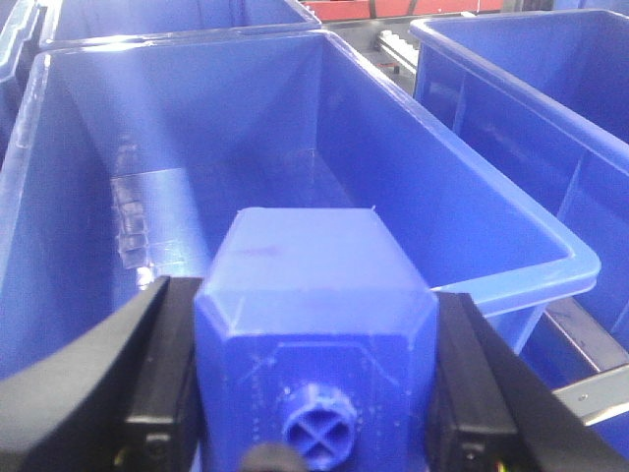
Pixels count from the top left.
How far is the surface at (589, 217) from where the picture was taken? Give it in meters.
It's about 0.437 meters away.
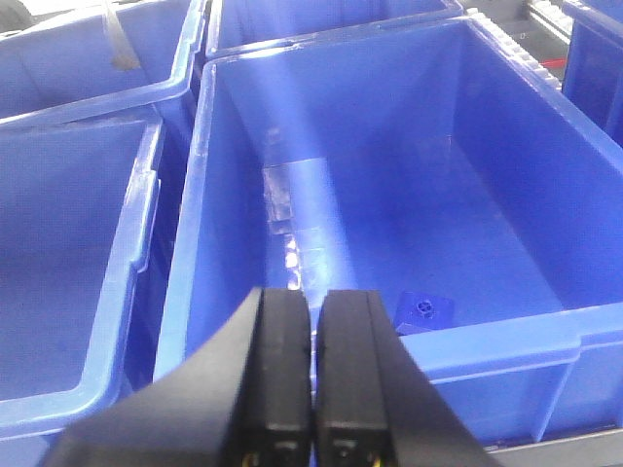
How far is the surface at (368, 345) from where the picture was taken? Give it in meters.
It's about 0.095 meters away.
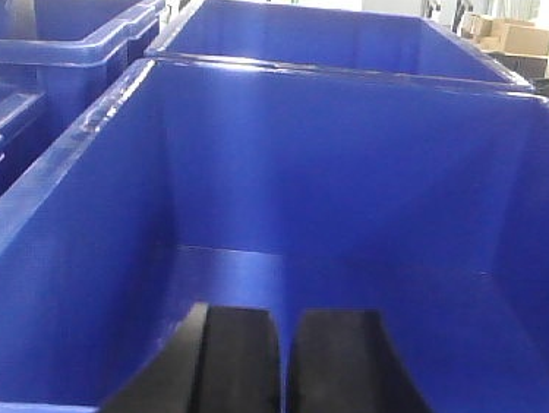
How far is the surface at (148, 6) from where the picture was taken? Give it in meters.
It's about 0.716 meters away.
